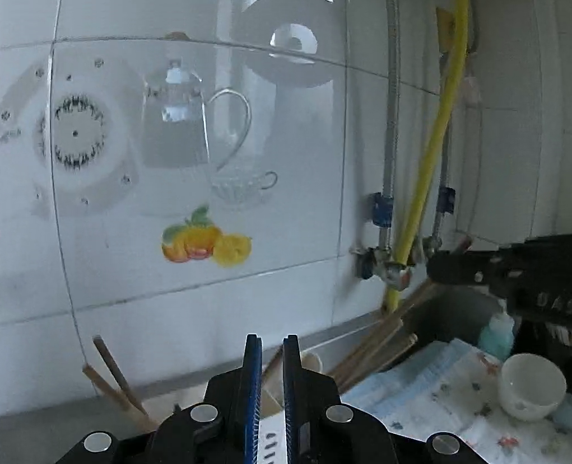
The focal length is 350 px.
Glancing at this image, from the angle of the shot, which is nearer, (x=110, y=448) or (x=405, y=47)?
(x=110, y=448)

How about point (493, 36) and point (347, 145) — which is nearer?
point (347, 145)

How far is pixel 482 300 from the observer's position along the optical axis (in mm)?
589

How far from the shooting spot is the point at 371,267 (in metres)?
0.481

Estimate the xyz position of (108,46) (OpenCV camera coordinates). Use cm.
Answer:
(-15.5, -16.9, 24.6)

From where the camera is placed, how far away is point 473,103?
522 millimetres

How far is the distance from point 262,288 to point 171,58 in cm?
27.1

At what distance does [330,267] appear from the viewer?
45.8 centimetres

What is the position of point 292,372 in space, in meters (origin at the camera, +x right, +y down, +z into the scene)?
(0.002, 0.042, 0.097)

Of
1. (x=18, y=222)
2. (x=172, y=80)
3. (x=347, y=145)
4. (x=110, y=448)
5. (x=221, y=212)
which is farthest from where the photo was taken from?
(x=347, y=145)

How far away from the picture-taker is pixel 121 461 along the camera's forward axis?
0.061m

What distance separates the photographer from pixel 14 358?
0.809 ft

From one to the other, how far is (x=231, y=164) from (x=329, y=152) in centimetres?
13.1

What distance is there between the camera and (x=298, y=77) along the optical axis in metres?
0.365

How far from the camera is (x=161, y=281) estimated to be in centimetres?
32.8

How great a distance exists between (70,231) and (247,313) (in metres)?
0.221

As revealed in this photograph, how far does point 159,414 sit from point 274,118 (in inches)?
12.76

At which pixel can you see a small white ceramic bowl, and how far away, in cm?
(531, 387), 42.8 cm
